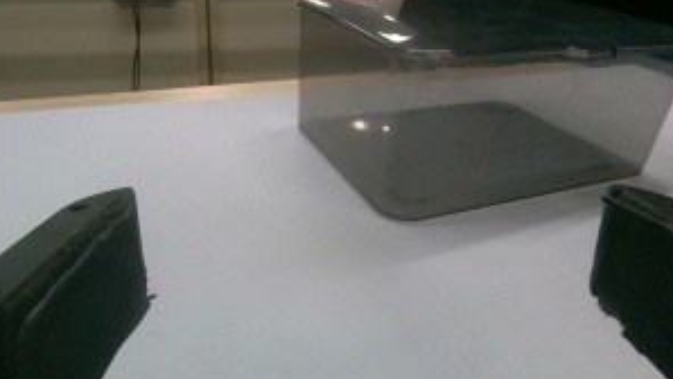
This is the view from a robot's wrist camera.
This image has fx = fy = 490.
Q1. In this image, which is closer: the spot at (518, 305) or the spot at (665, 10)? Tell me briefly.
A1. The spot at (518, 305), it seems.

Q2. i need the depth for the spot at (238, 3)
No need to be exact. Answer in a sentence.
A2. The spot at (238, 3) sits about 58 inches away.

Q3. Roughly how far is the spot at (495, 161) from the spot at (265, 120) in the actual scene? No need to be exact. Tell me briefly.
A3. ~8 inches

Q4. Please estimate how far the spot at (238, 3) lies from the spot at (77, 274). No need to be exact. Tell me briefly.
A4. Best guess: 61 inches.

